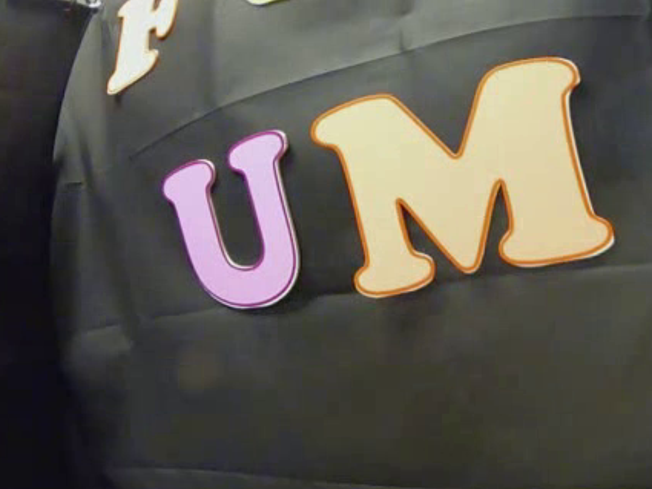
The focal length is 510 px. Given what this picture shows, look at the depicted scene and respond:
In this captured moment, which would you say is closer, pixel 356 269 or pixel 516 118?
pixel 516 118

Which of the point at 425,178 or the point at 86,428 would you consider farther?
the point at 86,428

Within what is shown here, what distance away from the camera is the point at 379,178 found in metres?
0.698

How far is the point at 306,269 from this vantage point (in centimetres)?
77.9

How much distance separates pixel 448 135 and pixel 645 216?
11.02 inches

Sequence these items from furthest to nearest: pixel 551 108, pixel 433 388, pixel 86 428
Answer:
pixel 86 428, pixel 433 388, pixel 551 108

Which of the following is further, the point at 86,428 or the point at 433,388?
the point at 86,428

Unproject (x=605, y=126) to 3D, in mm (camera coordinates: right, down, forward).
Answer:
(331, -191, 563)

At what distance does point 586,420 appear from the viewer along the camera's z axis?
57.3 cm

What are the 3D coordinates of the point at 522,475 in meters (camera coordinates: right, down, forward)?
(0.276, 0.377, 0.620)

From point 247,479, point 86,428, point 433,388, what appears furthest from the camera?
point 86,428

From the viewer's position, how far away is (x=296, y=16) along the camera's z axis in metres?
0.781

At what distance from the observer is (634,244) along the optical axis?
0.550 m

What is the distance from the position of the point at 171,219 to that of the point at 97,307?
0.317 meters

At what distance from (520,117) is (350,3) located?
0.360 m

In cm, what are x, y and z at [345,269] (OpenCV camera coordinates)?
(3.0, 4.0, 74.4)

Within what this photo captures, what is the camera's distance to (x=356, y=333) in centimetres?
74.4

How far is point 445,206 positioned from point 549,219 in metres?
0.137

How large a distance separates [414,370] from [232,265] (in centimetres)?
36.6

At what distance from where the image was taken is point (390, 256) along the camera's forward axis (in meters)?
0.699

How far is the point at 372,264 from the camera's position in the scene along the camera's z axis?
0.714m

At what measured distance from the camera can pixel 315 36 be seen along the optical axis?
76.1 cm

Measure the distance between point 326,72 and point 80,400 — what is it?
948 mm
